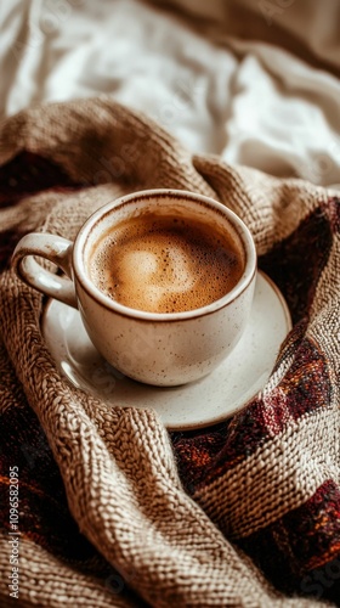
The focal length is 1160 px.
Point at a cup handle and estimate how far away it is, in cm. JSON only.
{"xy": [40, 274], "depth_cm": 57.8}
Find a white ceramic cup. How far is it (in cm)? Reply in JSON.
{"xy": [146, 328], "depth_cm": 52.6}
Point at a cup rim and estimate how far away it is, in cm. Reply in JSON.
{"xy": [164, 315], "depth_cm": 52.3}
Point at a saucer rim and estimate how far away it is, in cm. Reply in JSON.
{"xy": [183, 387], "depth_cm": 57.0}
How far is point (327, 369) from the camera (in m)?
0.559
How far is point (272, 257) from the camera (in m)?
0.637
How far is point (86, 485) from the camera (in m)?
0.509
